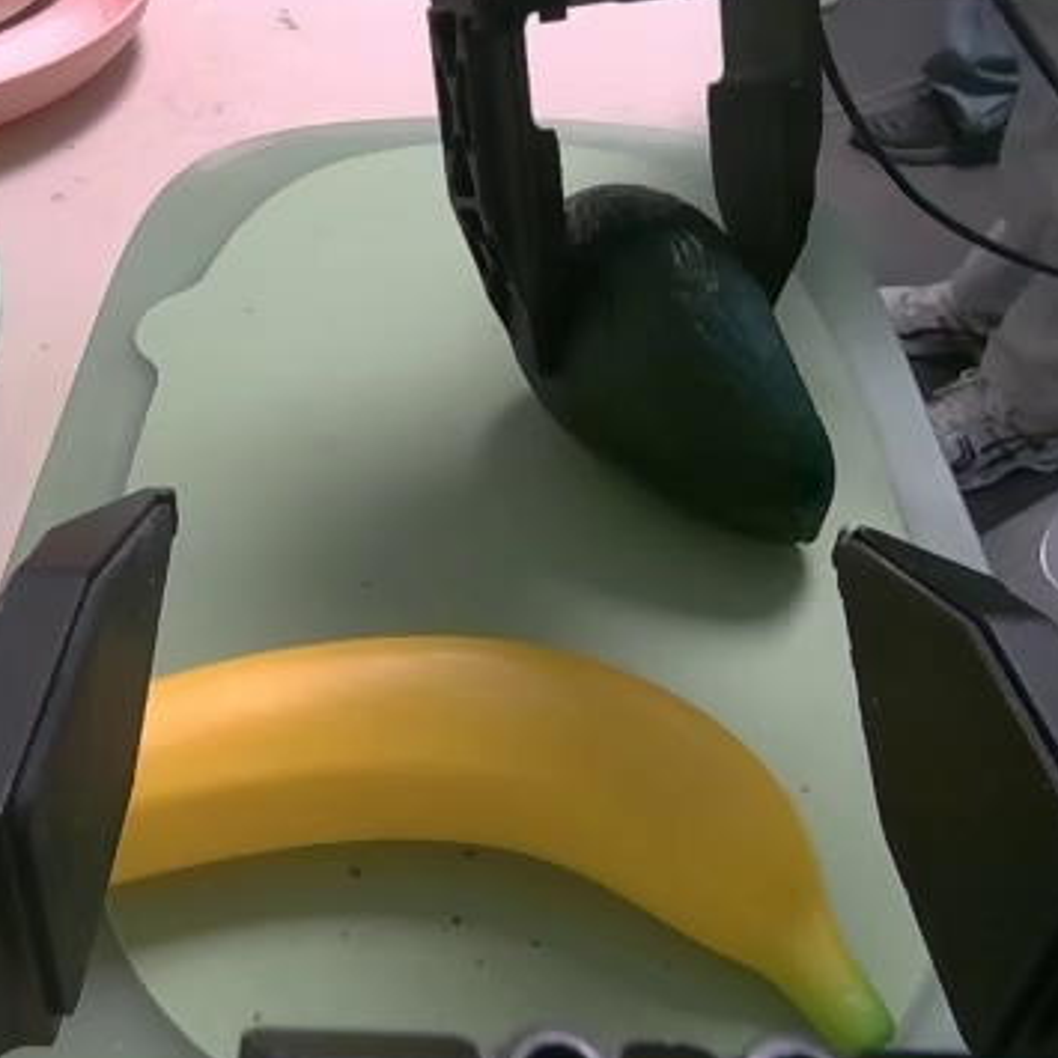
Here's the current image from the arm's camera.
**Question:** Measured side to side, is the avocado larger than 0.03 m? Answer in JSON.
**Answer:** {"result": true}

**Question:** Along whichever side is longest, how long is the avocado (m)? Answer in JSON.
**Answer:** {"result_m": 0.073}

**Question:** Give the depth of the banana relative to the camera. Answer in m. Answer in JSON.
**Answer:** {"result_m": 0.205}

